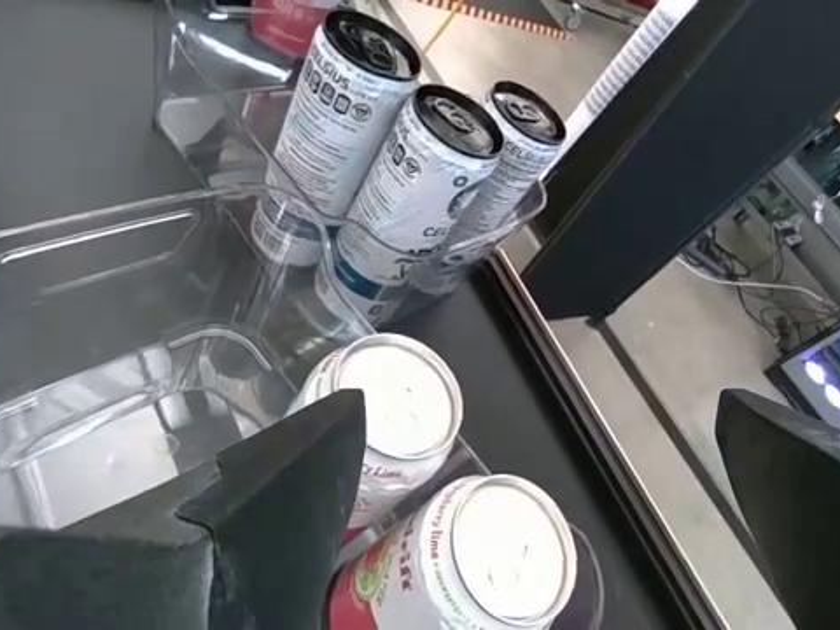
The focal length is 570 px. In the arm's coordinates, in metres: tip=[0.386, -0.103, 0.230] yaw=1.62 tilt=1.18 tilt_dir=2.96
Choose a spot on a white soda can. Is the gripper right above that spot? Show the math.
White soda can: pixel (469, 567)
Spot straight below the gripper: below the image
Gap right in the image ≈ 0.040 m
Gap up in the image ≈ 0.011 m
Image right, in the arm's axes = (cos(yaw), sin(yaw)) = (cos(1.62), sin(1.62)) = (-0.049, 0.999)
Image up, in the arm's axes = (-sin(yaw), cos(yaw)) = (-0.999, -0.049)
Move = gap right · image right + gap up · image up = 0.040 · (-0.049, 0.999) + 0.011 · (-0.999, -0.049) = (-0.013, 0.039) m
Target = tip + move = (0.386, -0.103) + (-0.013, 0.039) = (0.373, -0.064) m
Length of the move = √((-0.013)² + 0.039²) = 0.041 m
Lined up (within 0.02 m)? 0.041 ≥ 0.02, so no
